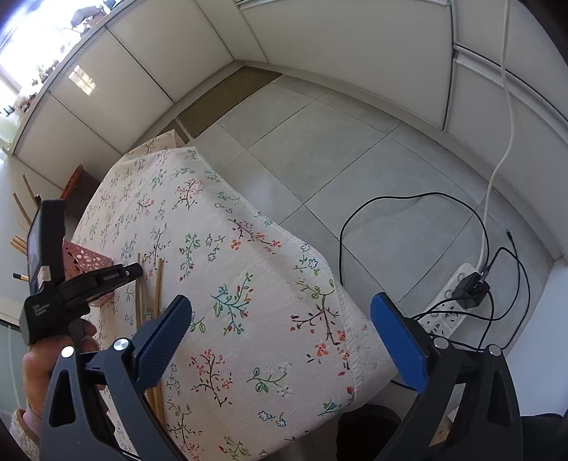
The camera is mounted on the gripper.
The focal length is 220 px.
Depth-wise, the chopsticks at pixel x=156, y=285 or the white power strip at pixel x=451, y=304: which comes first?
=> The chopsticks
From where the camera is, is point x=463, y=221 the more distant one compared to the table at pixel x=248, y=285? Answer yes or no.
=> Yes
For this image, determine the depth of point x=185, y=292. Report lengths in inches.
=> 8.3 in
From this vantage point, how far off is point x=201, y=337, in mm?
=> 184 mm
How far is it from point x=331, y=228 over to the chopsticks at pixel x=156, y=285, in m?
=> 0.355 m
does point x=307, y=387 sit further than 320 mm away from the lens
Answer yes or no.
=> No
